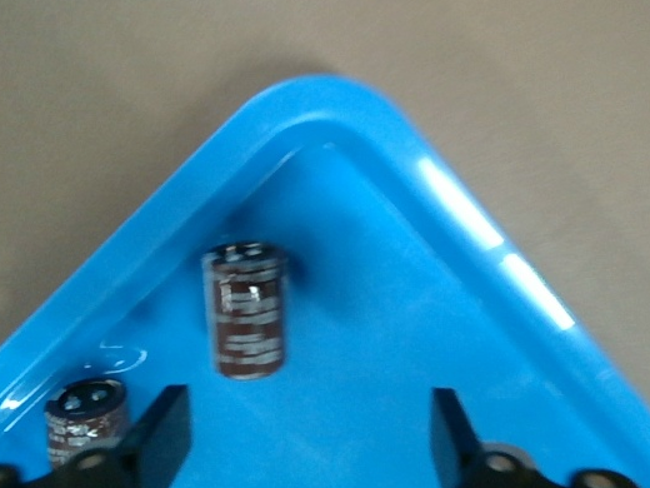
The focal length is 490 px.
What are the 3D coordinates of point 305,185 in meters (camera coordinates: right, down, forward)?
(-0.007, -0.022, 0.185)

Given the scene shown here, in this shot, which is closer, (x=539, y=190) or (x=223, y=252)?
(x=223, y=252)

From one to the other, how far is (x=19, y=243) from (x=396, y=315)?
154 millimetres

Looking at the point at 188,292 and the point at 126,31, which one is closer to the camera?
the point at 126,31

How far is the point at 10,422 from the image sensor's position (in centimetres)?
20.0

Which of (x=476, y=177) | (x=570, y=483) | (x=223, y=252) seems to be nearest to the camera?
(x=570, y=483)

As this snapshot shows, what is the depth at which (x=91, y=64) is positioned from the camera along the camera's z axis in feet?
0.574

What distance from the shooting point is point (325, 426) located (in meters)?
0.218

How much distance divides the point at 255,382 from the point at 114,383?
57 mm

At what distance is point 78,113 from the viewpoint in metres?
0.180

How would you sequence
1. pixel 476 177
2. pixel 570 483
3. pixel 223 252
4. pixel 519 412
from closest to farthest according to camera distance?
1. pixel 570 483
2. pixel 223 252
3. pixel 476 177
4. pixel 519 412

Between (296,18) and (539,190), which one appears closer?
(296,18)

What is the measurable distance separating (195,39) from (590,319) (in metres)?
0.199

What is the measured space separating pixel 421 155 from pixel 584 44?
0.083 m

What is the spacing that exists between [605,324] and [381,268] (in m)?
0.105

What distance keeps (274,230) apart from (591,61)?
137 millimetres

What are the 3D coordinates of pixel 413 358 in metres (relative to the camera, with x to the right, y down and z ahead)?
(0.038, 0.050, 0.209)

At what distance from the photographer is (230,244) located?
174 mm

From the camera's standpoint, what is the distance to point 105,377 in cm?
20.3

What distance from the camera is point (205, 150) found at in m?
0.152

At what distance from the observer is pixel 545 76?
7.07 inches

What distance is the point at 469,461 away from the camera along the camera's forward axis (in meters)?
0.115

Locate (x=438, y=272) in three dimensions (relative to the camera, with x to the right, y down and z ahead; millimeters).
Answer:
(47, 12, 198)
